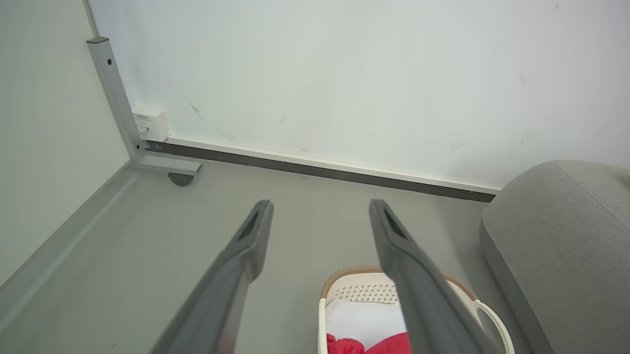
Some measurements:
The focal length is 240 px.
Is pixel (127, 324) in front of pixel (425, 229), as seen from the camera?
Yes
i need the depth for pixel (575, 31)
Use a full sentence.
Pixel (575, 31) sits 21.4in from the camera.
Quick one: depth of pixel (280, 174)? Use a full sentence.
Pixel (280, 174) has a depth from the camera of 33.6in.
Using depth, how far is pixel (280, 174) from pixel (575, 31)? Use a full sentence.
The direct distance between pixel (280, 174) and pixel (575, 31) works out to 35.2in.
